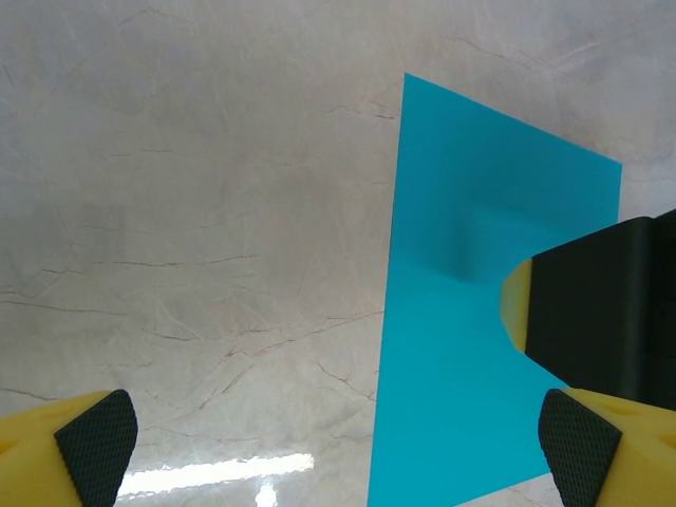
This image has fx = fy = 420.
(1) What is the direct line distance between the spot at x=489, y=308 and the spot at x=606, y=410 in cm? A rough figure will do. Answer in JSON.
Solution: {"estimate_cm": 14}
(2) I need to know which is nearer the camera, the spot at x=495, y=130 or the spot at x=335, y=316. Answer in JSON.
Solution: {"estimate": "spot at x=335, y=316"}
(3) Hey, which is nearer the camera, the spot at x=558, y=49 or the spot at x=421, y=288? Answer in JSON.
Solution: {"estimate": "spot at x=421, y=288"}
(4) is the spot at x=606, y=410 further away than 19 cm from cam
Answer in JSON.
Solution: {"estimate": false}
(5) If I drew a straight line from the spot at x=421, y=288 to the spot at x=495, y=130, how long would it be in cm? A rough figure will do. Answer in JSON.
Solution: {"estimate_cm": 9}
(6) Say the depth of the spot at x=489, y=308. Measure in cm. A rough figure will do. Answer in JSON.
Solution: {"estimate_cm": 21}
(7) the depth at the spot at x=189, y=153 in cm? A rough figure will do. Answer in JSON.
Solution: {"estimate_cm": 13}
